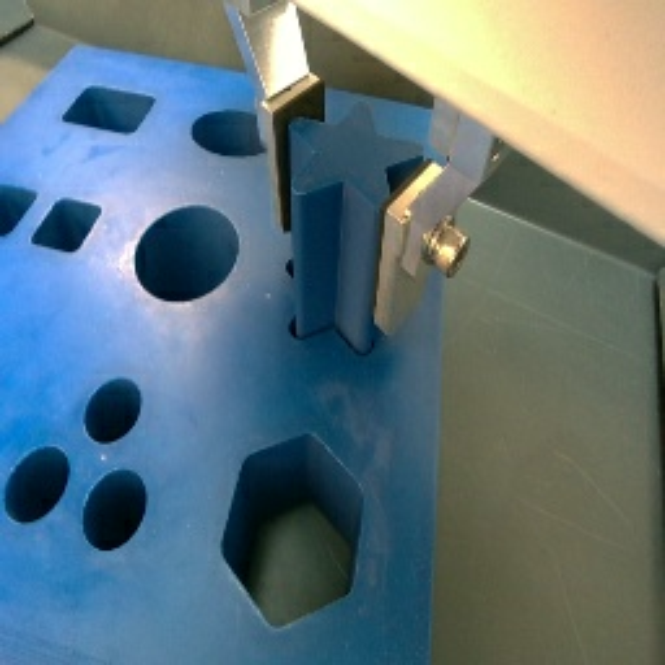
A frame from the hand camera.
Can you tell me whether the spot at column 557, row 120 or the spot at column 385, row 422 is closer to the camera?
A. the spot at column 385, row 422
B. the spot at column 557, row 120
B
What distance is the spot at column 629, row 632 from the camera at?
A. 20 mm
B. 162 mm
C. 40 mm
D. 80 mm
B
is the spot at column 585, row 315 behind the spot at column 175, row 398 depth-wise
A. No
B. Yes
B
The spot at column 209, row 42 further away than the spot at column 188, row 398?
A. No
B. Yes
B
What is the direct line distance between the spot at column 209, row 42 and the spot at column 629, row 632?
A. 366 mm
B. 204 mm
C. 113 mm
A
